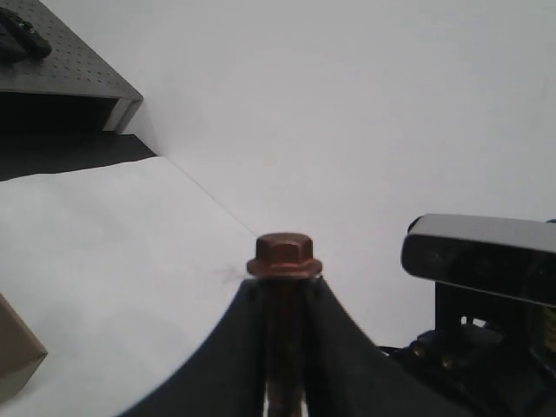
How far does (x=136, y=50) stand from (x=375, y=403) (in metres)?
0.757

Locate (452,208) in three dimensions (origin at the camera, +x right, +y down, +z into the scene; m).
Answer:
(0.250, 0.027, 0.622)

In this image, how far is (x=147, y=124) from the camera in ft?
2.451

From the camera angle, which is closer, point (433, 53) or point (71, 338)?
point (71, 338)

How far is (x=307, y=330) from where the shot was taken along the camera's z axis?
0.096 meters

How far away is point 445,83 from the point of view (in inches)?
23.44

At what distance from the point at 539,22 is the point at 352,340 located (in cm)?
61.5

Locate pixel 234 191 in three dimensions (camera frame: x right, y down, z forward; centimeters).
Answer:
(-7.5, 0.3, 72.2)

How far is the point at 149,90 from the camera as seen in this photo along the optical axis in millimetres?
733

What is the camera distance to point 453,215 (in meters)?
0.233

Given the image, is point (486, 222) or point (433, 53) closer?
point (486, 222)

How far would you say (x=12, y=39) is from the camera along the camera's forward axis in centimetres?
53.8

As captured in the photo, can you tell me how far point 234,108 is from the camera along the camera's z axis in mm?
692

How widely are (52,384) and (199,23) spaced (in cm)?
54.2

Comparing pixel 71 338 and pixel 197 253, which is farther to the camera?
pixel 197 253

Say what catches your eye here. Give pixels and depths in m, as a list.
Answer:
- bolt [284,256]: 0.111 m
- cardboard box [12,356]: 0.307 m

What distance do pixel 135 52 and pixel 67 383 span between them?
0.548 meters

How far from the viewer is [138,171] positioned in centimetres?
65.5
